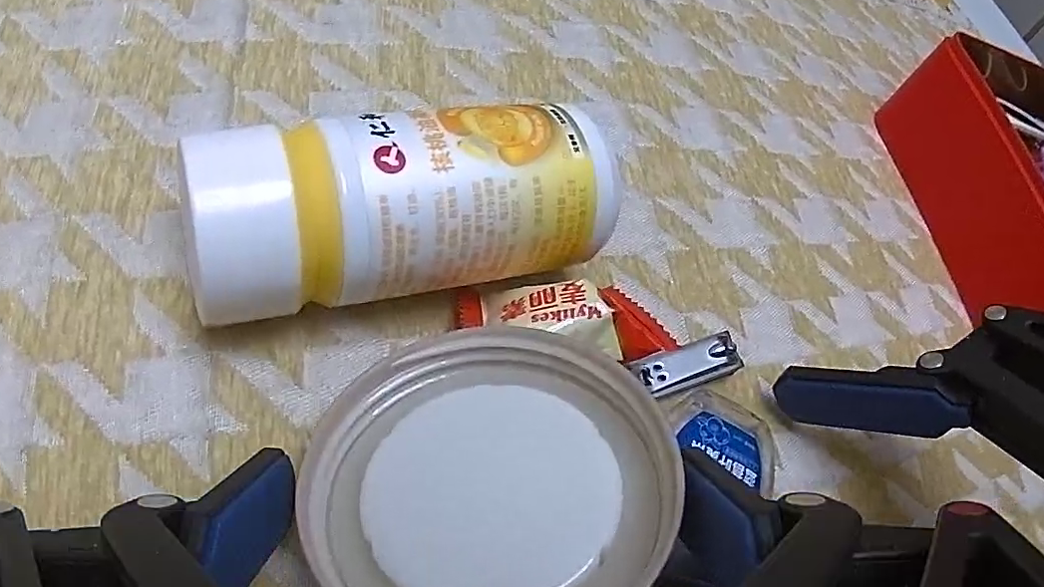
Operator: Is the white-capped yellow plastic bottle narrow enough for gripper fingers that max out at 100mm? Return a boolean.
Robot: True
Operator: Considering only horizontal position, should the red box @ 1001,236 be moved right or left to be centred in the frame?
Robot: Left
Operator: Which direction, right or left, gets the white-capped yellow plastic bottle over to the red box @ 1001,236?
Robot: Right
Operator: Is the white-capped yellow plastic bottle farther from the camera or closer to it than the red box @ 1001,236?
Robot: Closer
